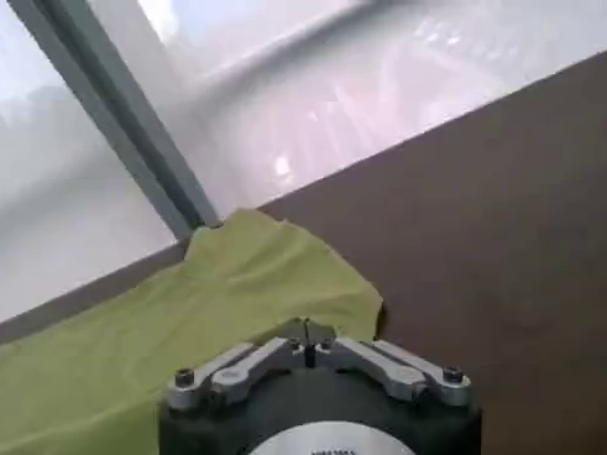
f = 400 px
**Question:** In terms of distance from the camera, by what margin does the spot at pixel x=492, y=85 exceed the spot at pixel x=523, y=366?
(A) 23.7 cm (B) 45.3 cm
**Answer:** (B) 45.3 cm

**Question:** Which one is less deep in the scene, the spot at pixel x=130, y=179 or the shirt at x=160, y=346?
(A) the spot at pixel x=130, y=179 (B) the shirt at x=160, y=346
**Answer:** (B) the shirt at x=160, y=346

**Question:** Next: the spot at pixel x=92, y=354 or the spot at pixel x=169, y=59, which is closer to the camera?
(A) the spot at pixel x=92, y=354 (B) the spot at pixel x=169, y=59
**Answer:** (A) the spot at pixel x=92, y=354

